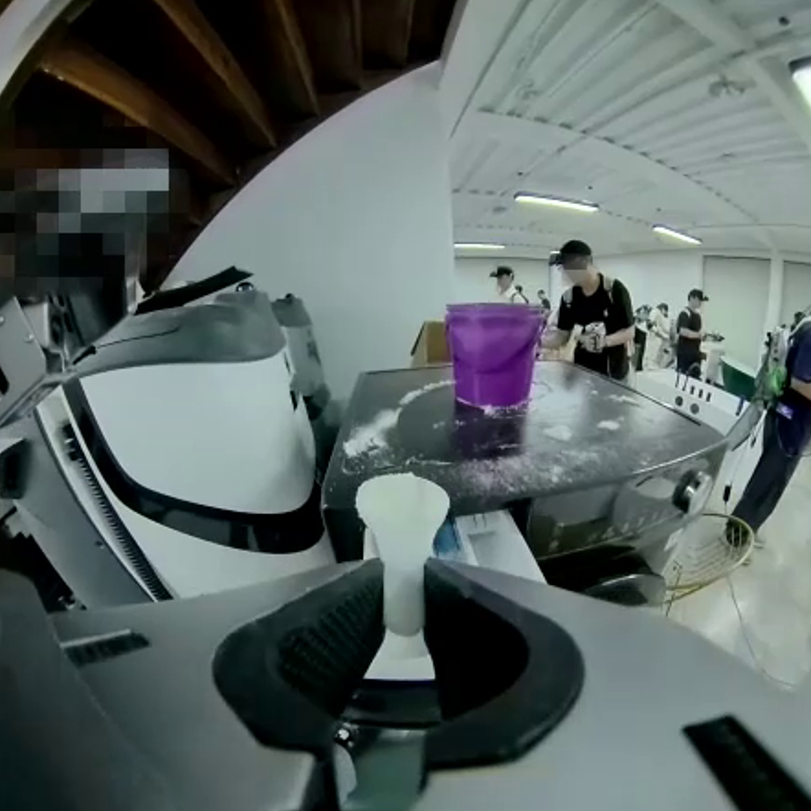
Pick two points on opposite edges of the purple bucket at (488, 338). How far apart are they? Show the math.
Physical span ≈ 13.2 cm
Edge pixels: (452, 355), (534, 355)
Apparent span = 534 - 452 = 82 px
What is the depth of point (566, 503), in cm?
25.5
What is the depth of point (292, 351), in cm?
104.0
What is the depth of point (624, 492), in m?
0.26
